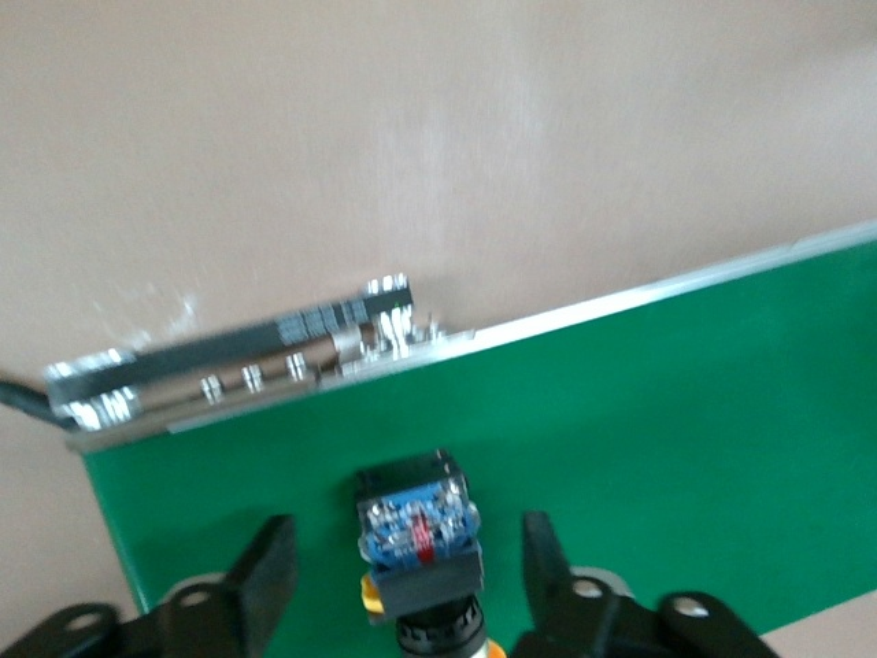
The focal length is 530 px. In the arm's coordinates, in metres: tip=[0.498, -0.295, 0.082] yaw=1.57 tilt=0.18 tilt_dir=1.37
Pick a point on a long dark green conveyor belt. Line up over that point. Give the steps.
Long dark green conveyor belt: pixel (658, 411)
Where the gripper would land: (409, 535)
Gap right in the picture ≈ 0.095 m
Gap up in the picture ≈ 0.029 m
Picture right, in the arm's axes = (cos(yaw), sin(yaw)) = (cos(1.57), sin(1.57)) = (0.001, 1.000)
Picture up, in the arm's axes = (-sin(yaw), cos(yaw)) = (-1.000, 0.001)
Move = gap right × picture right + gap up × picture up = 0.095 × (0.001, 1.000) + 0.029 × (-1.000, 0.001) = (-0.029, 0.095) m
New position = tip + move = (0.498, -0.295) + (-0.029, 0.095) = (0.469, -0.200) m
Distance to move = √((-0.029)² + 0.095²) = 0.099 m
Lined up to begin with (within 0.02 m)? 0.099 ≥ 0.02, so no
